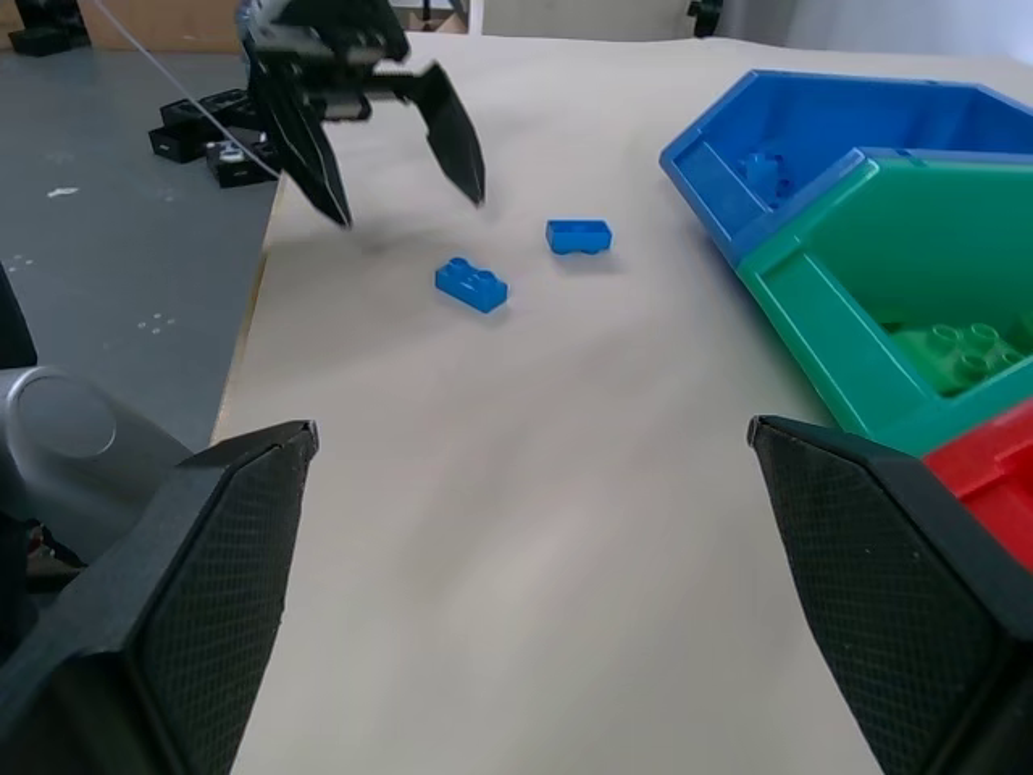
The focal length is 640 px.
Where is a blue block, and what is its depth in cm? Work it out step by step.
Position in the image: (468, 283)
Edge pixels: (440, 268), (503, 301)
Size in the image = √((503 - 440)² + (301 - 268)²) = 71 px
True size ≈ 3.3 cm
Depth = focal length × true size / size in the image = 640 × 3.3 / 71 = 29.7 cm
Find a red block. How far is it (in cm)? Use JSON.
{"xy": [985, 467], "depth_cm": 16.3}
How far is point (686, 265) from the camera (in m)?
0.319
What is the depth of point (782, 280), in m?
0.250
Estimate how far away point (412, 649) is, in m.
0.161
